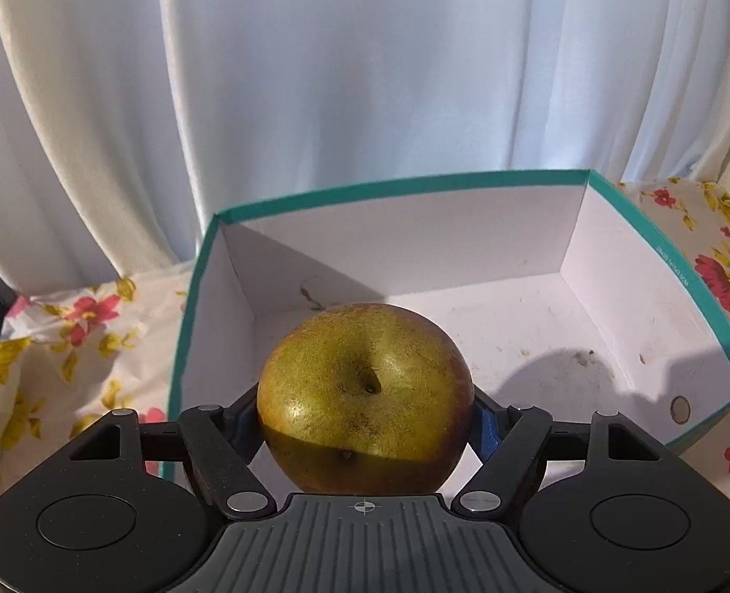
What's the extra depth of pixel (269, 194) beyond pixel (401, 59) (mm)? 51 mm.
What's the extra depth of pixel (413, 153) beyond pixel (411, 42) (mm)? 79 mm.
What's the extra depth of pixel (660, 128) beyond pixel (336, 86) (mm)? 66 mm.
